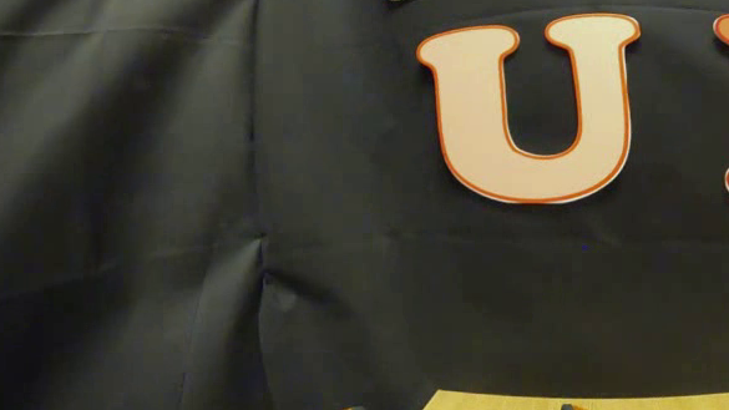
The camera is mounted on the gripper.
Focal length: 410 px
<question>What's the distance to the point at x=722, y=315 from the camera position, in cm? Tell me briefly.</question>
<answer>Estimated at 38.5 centimeters.</answer>
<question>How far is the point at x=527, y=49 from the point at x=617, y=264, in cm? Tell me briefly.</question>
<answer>Around 38.9 centimeters, point to point.</answer>
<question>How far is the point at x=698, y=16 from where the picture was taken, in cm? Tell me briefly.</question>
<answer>Roughly 35.6 centimeters.</answer>
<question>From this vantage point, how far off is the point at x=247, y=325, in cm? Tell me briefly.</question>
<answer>64.4 centimeters.</answer>
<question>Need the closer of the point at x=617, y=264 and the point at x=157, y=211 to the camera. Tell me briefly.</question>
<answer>The closer one is the point at x=617, y=264.</answer>
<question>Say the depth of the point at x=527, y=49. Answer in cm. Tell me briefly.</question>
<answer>Depth: 52.0 centimeters.</answer>
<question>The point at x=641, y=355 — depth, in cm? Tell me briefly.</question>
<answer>Depth: 46.1 centimeters.</answer>
